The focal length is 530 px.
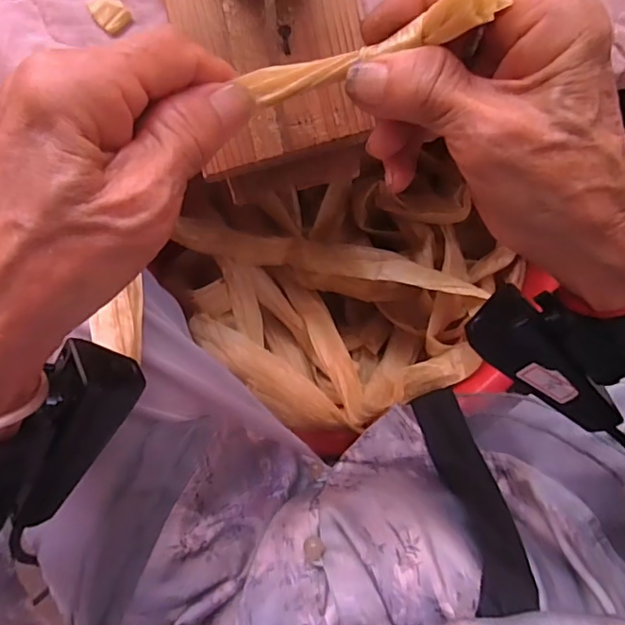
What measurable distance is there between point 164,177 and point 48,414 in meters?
0.101

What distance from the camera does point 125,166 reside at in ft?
0.475

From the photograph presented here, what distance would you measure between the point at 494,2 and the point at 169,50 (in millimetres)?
96

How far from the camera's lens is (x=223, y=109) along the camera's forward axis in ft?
0.542

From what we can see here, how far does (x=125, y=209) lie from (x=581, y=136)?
0.135 meters

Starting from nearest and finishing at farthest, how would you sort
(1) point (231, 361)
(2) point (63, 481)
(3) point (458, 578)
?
(2) point (63, 481) → (3) point (458, 578) → (1) point (231, 361)

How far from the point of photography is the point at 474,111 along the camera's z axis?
161mm

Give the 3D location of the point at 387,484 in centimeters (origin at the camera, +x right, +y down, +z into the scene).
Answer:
(4.0, 9.2, 30.6)

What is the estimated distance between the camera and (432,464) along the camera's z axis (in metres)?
0.353

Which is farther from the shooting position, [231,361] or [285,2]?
[231,361]

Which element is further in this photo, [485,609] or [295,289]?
[295,289]

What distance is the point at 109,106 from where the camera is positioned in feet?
0.443

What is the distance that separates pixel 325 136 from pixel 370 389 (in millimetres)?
219

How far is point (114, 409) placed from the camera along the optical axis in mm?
215

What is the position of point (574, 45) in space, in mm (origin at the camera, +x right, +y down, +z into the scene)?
(78, -80, 155)

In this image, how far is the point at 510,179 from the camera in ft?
0.548

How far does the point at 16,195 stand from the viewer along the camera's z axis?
13.1cm

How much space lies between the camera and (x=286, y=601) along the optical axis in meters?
0.263

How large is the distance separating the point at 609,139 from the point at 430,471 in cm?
23.6

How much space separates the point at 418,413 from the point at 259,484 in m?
0.140

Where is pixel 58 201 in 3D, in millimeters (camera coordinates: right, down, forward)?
(-65, -28, 131)

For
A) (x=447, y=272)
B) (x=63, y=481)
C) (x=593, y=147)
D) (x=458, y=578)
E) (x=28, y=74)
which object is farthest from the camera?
(x=447, y=272)

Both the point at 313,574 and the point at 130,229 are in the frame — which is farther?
the point at 313,574
